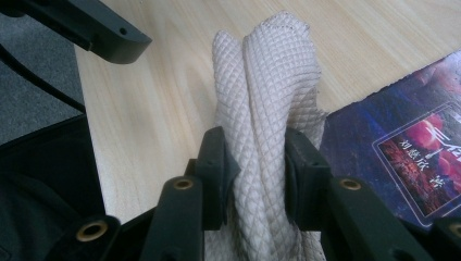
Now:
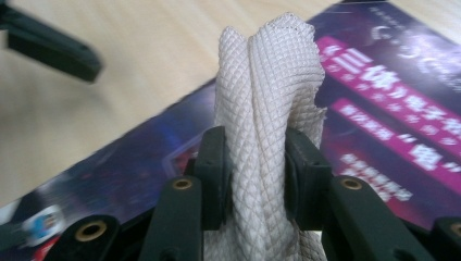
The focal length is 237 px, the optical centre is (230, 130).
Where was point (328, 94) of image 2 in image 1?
out of view
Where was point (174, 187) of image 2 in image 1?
on the gripper
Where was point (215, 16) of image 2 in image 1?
[382, 12]
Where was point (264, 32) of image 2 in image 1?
moved
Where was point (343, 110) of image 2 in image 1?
out of view
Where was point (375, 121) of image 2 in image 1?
out of view
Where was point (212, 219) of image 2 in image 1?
on the gripper
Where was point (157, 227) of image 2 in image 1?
on the gripper
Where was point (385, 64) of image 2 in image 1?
out of view
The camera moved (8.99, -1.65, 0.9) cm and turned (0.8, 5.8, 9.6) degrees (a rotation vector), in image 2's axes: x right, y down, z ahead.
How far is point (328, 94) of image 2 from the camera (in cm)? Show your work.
In image 1: out of view, so can't triangulate
Depth by eye ≈ 13.2 cm
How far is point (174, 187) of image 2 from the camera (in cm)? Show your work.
In image 1: it moves with the camera, so can't triangulate
Depth by eye ≈ 6.3 cm
